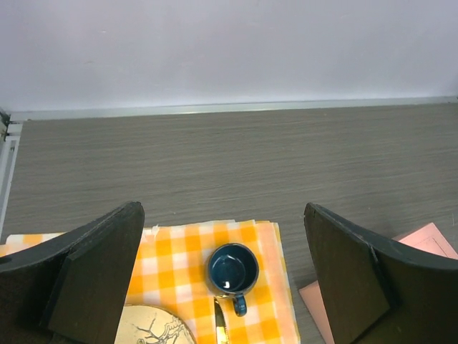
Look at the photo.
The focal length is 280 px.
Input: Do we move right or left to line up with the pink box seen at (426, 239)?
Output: Right
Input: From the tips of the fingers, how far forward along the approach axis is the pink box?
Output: Approximately 118 mm
